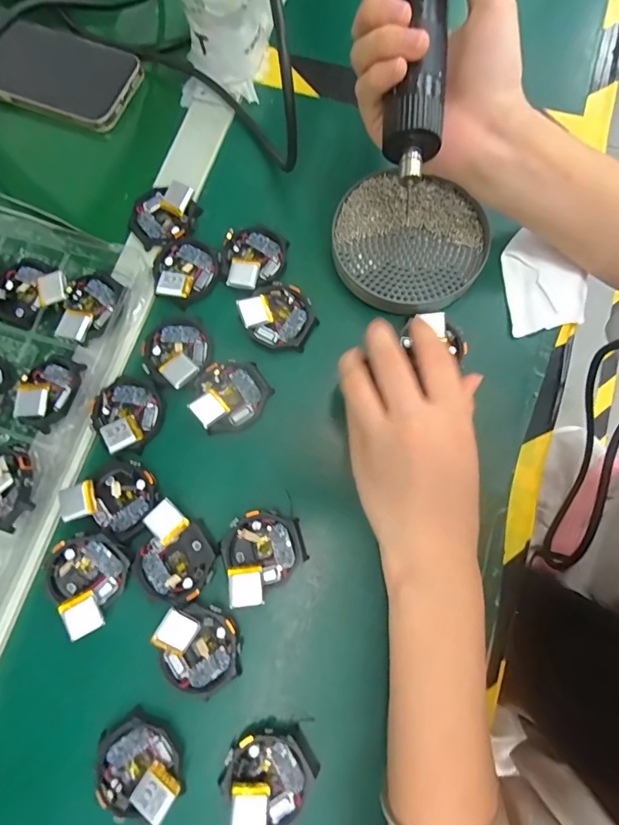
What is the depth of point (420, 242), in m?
0.30
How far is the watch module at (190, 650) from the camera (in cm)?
25.7
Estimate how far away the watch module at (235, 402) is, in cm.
28.8
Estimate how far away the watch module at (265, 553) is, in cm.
26.7
